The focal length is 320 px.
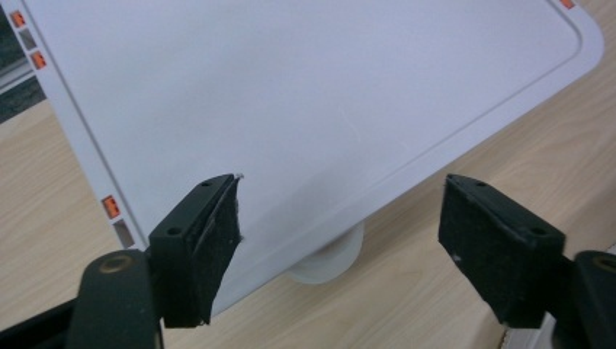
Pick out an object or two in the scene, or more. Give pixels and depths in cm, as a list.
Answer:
- bench (436, 290): 29.1 cm

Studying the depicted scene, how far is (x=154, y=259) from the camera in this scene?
2.64 inches

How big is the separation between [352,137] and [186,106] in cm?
8.2

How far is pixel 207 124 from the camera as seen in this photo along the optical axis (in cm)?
15.1

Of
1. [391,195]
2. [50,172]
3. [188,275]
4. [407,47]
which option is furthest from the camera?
[50,172]

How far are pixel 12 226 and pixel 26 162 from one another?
62mm

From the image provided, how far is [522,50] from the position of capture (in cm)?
15.5

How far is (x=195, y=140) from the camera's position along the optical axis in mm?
149

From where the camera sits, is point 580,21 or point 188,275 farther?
point 580,21

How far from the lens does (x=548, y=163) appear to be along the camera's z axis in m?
0.319

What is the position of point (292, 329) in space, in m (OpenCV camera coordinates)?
(-0.014, 0.139, 0.284)

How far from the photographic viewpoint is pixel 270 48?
0.162 meters

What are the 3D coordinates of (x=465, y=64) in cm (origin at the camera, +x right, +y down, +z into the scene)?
(7.7, -5.4, 15.4)

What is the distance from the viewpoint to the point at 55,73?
0.154 metres

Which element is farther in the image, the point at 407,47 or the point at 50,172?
the point at 50,172

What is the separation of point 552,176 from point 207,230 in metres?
0.362

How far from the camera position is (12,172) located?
30.5 cm

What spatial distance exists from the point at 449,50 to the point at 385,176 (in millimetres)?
74
